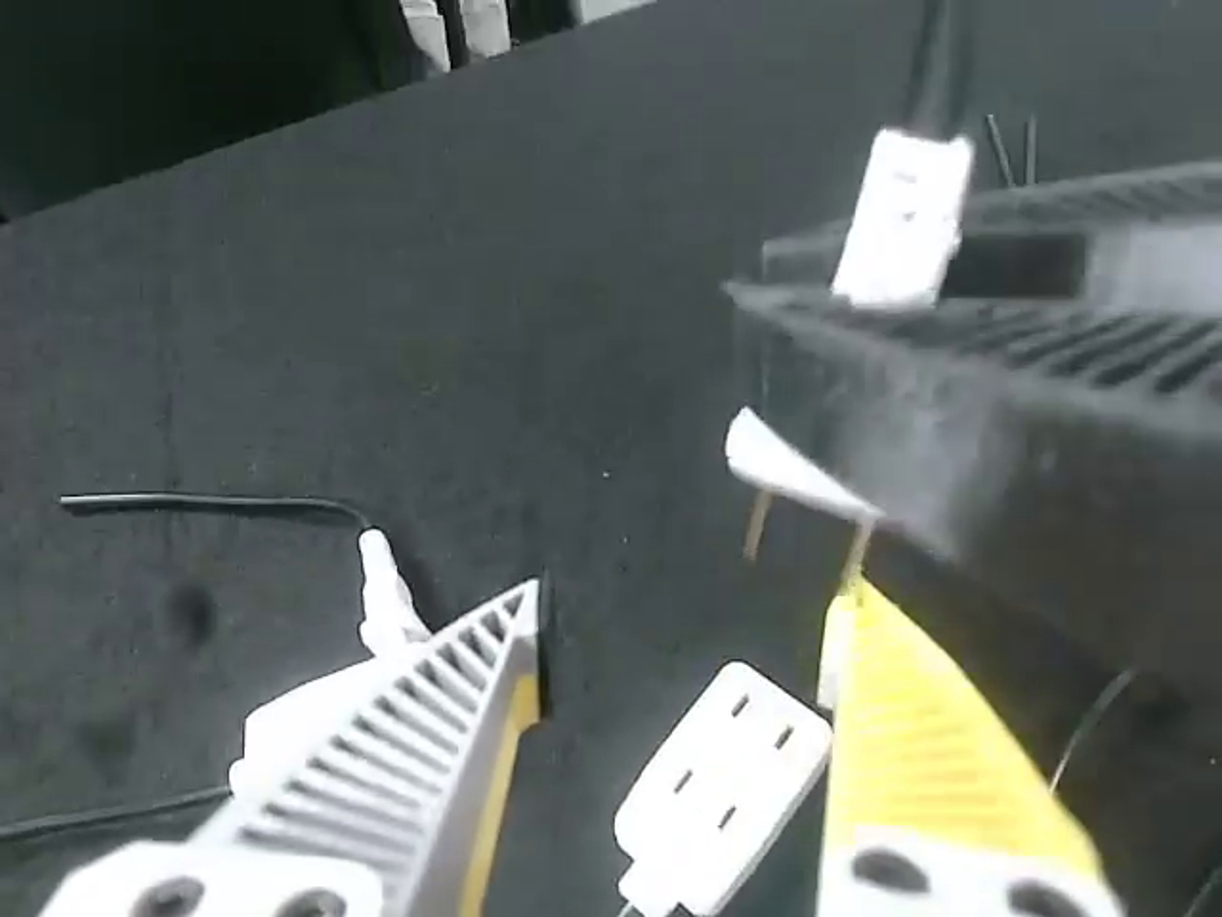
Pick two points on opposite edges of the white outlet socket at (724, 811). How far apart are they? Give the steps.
True size ≈ 3.2 cm
Edges: (651, 760), (771, 845)
Size in the image = √((771 - 651)² + (845 - 760)²) = 147 px
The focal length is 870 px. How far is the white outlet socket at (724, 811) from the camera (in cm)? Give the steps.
Distance = focal length × true size / size in the image = 870 × 3.2 / 147 = 18.9 cm
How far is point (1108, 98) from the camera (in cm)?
33.4
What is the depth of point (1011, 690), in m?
0.22
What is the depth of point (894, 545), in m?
0.24
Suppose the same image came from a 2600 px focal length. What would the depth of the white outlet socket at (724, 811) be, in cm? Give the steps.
Distance = focal length × true size / size in the image = 2600 × 3.2 / 147 = 56.6 cm
